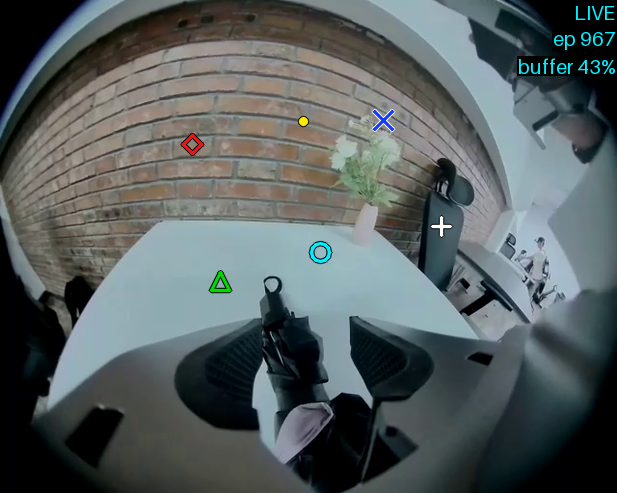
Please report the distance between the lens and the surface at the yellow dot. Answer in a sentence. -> It's 319 mm away.
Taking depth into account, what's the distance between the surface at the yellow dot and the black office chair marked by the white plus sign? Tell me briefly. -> ~591 mm
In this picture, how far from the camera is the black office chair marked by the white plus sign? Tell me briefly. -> Around 433 mm.
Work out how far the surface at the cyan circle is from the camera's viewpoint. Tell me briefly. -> 359 mm or so.
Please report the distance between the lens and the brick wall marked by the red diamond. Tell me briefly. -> Approximately 278 mm.
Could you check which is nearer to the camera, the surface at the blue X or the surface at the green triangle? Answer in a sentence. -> The surface at the green triangle is closer to the camera.
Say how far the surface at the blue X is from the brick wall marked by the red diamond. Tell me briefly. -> Just about 566 mm.
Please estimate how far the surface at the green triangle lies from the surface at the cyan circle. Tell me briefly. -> About 232 mm apart.
